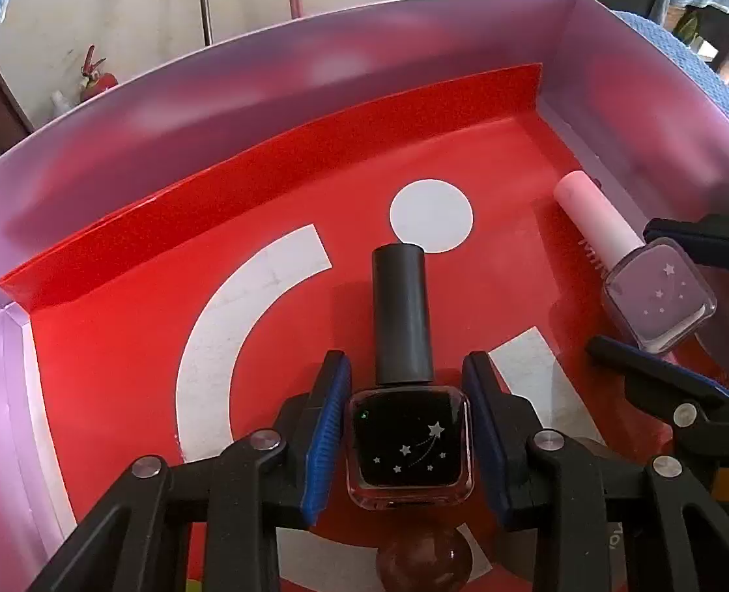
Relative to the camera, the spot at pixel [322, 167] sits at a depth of 15.1 centimetres.
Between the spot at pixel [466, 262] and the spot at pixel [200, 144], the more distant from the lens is the spot at pixel [466, 262].
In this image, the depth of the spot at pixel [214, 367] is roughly 13.3 centimetres.
